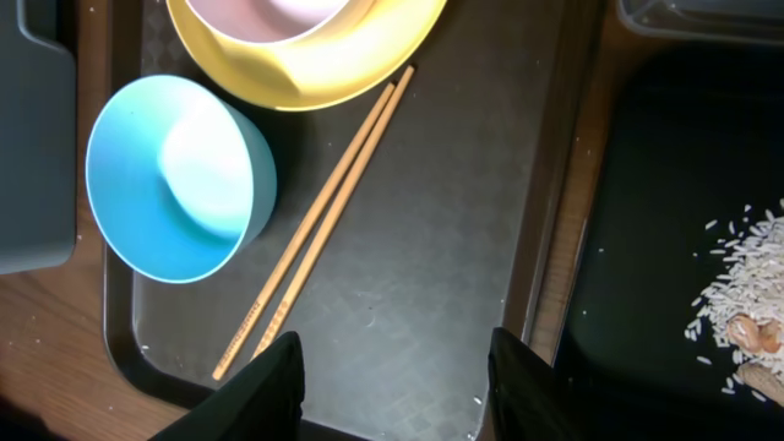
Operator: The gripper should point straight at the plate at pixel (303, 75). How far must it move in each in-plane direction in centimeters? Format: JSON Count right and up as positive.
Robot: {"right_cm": -5, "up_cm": 5}
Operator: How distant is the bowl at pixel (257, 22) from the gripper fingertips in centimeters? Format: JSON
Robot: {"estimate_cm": 22}
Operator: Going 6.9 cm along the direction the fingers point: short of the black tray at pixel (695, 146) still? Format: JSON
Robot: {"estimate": true}
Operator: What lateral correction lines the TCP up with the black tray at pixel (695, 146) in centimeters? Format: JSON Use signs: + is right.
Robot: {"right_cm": 15}
